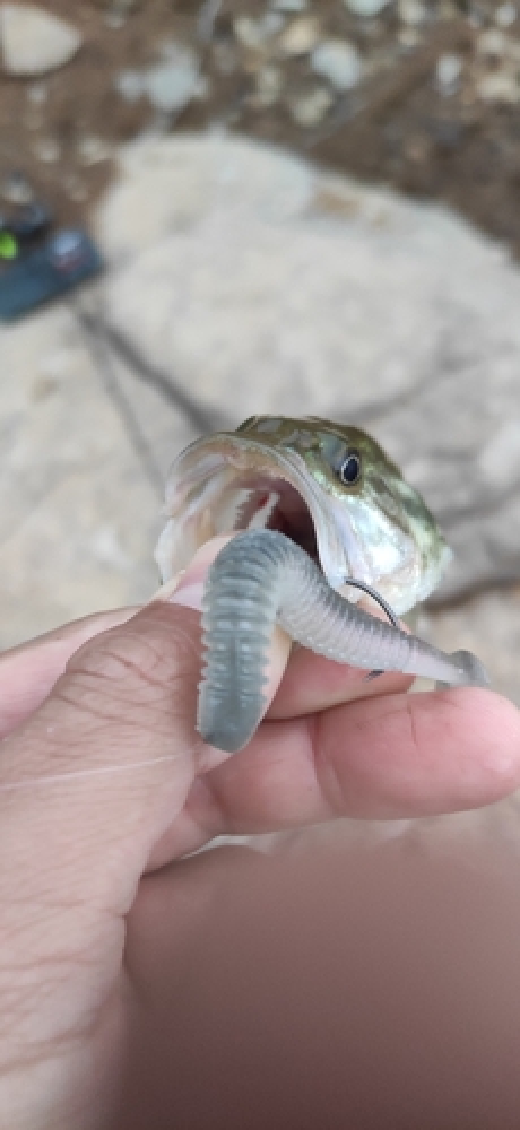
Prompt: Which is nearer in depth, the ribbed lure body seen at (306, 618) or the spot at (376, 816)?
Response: ribbed lure body seen at (306, 618)

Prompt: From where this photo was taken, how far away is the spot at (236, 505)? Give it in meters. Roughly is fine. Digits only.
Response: 0.23

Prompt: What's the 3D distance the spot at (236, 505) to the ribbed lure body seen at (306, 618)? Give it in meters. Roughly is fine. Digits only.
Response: 0.05

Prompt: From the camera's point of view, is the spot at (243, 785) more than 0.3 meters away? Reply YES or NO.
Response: NO

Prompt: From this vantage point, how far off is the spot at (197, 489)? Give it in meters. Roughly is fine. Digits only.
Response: 0.22

